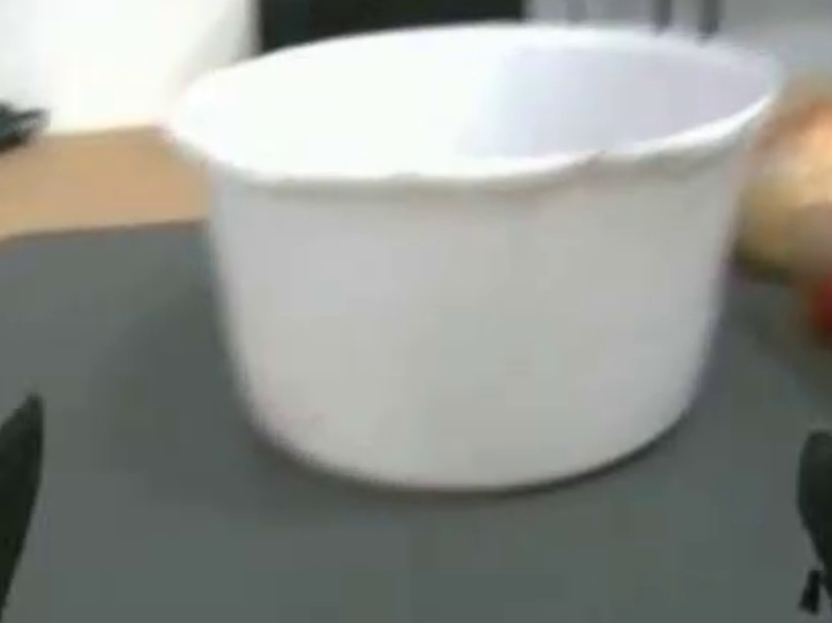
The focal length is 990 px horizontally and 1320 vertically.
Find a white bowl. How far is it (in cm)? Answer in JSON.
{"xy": [474, 221], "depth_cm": 31.2}
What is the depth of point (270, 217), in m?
0.328
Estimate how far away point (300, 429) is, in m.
0.366
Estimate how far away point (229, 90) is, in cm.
46.3
